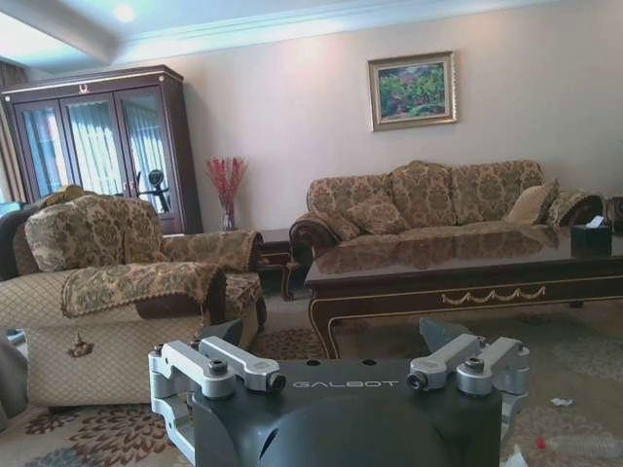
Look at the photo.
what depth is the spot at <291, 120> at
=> 3.64 m
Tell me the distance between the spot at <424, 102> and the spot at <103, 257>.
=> 2.97 m
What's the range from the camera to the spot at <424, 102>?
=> 3.52 m
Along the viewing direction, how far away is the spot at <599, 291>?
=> 1.65 m
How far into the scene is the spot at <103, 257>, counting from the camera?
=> 1.80 m
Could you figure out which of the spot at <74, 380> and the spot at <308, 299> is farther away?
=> The spot at <308, 299>
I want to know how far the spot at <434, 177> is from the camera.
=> 3.36 m
